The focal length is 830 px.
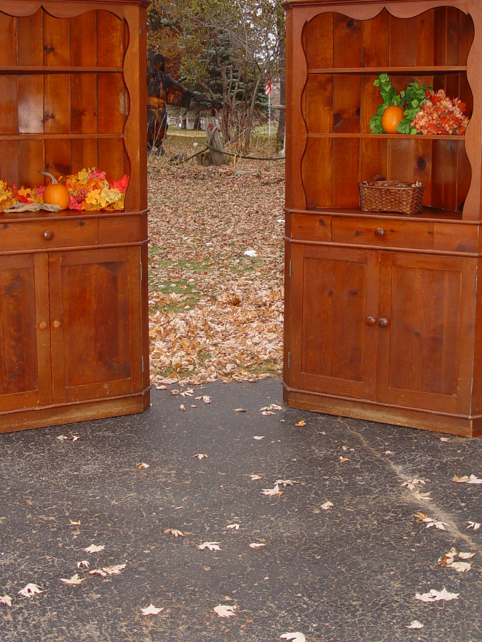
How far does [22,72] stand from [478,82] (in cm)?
282

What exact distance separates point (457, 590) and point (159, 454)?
1.91 metres

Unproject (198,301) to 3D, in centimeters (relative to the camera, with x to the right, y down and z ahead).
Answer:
(-42, -19, 815)

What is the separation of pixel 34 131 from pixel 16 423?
192cm

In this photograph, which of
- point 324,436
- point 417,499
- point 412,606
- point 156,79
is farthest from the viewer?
point 156,79

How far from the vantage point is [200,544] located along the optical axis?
3.70 meters

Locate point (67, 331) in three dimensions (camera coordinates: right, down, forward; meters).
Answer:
(-1.06, 0.06, 5.08)

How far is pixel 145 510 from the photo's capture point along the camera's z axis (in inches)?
159

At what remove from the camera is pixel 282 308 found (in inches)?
315

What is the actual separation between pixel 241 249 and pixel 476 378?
6198mm

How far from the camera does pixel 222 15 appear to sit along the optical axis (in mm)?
18297

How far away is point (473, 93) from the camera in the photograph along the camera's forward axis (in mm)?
4637

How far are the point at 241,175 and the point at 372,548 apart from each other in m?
14.4

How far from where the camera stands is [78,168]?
18.3 feet

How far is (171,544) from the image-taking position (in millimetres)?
3696

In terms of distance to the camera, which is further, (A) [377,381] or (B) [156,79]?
(B) [156,79]

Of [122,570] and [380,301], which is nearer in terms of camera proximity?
[122,570]

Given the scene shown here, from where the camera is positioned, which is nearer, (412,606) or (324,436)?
(412,606)

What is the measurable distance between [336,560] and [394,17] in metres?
3.53

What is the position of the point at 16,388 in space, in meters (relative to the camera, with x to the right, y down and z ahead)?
(-1.35, 0.41, 5.00)

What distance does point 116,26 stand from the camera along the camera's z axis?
5.36 metres

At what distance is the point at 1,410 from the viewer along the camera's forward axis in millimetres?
4967

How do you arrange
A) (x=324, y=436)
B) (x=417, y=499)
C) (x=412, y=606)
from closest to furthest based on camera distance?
(x=412, y=606), (x=417, y=499), (x=324, y=436)
